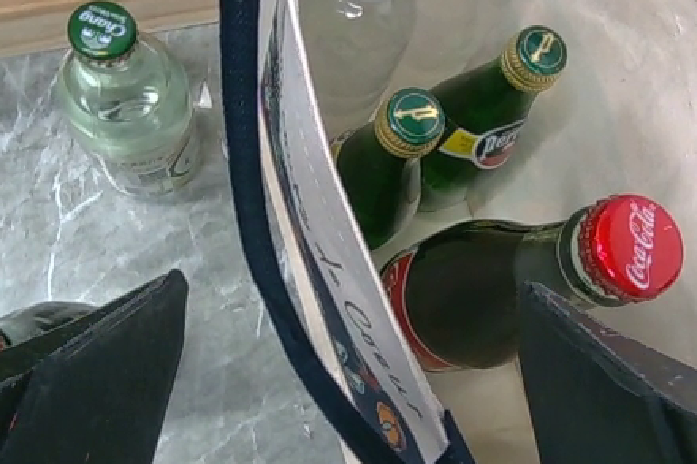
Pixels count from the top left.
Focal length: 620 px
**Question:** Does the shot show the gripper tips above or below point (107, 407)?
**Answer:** Above.

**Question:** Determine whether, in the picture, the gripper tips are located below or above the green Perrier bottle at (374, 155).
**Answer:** Below.

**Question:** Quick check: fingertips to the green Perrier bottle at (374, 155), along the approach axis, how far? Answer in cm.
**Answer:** 12.2 centimeters.

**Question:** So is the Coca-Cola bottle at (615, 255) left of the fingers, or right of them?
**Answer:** Right.

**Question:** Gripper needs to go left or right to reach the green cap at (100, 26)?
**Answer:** Left.

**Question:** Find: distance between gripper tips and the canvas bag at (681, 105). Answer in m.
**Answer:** 0.201 meters.

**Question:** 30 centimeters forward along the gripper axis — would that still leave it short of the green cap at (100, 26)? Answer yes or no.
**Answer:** No.

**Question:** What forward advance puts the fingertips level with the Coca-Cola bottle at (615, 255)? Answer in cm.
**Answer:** 1.0 centimeters.

